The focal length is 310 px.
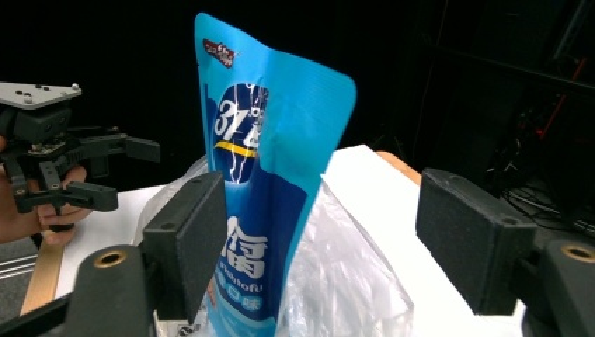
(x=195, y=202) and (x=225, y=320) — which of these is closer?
(x=195, y=202)

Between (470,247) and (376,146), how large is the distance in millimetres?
1562

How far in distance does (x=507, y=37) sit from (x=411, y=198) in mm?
1192

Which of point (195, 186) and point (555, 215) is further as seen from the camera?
point (555, 215)

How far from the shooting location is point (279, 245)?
164 mm

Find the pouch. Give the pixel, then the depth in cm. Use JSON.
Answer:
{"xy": [268, 174], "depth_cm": 15.6}

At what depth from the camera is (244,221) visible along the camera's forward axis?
0.566 ft

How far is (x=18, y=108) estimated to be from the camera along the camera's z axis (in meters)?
0.276

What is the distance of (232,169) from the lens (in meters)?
0.196

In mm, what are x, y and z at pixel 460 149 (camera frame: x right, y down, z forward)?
(830, -95, 1538)

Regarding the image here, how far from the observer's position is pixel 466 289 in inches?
3.09

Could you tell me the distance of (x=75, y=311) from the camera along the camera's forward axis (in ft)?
0.158

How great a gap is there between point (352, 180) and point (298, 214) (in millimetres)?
383

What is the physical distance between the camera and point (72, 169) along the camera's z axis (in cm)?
32.0

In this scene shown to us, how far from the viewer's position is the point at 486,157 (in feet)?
4.800

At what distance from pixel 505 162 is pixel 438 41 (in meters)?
0.773

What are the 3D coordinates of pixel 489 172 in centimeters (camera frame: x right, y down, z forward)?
(100.0, 2.0, 157.8)

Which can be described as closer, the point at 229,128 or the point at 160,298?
the point at 160,298
